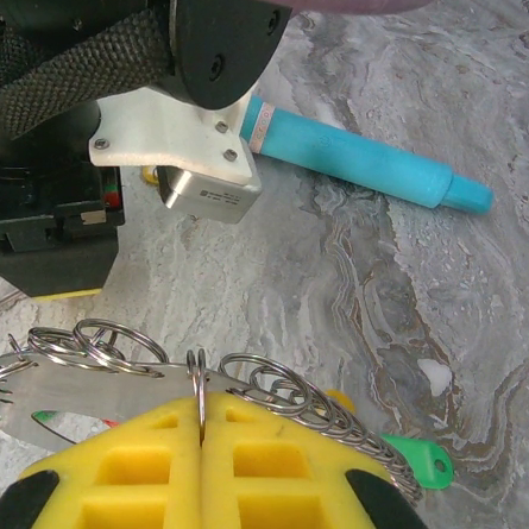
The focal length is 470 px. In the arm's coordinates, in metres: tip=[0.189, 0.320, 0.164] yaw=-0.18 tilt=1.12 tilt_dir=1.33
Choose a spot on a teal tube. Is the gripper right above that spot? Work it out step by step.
Teal tube: at (288, 137)
Where the gripper would land: (164, 526)
Gap right in the image ≈ 0.078 m
Gap up in the image ≈ 0.230 m
Image right, in the arm's axes = (cos(yaw), sin(yaw)) = (cos(-0.18), sin(-0.18)) = (0.984, -0.179)
Image up, in the arm's axes = (-sin(yaw), cos(yaw)) = (0.179, 0.984)
Move = gap right × image right + gap up × image up = 0.078 × (0.984, -0.179) + 0.230 × (0.179, 0.984) = (0.118, 0.212) m
Goal = tip + move = (0.189, 0.320) + (0.118, 0.212) = (0.307, 0.532) m
Distance to move = √(0.118² + 0.212²) = 0.243 m
Lined up (within 0.02 m)? 0.243 ≥ 0.02, so no
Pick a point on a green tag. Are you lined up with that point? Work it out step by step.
Green tag: at (426, 457)
Where the gripper would land: (164, 526)
Gap right in the image ≈ 0.124 m
Gap up in the image ≈ 0.027 m
Image right, in the arm's axes = (cos(yaw), sin(yaw)) = (cos(-0.18), sin(-0.18)) = (0.984, -0.179)
Image up, in the arm's axes = (-sin(yaw), cos(yaw)) = (0.179, 0.984)
Move = gap right × image right + gap up × image up = 0.124 × (0.984, -0.179) + 0.027 × (0.179, 0.984) = (0.127, 0.004) m
Goal = tip + move = (0.189, 0.320) + (0.127, 0.004) = (0.316, 0.324) m
Distance to move = √(0.127² + 0.004²) = 0.127 m
Lined up (within 0.02 m)? 0.127 ≥ 0.02, so no
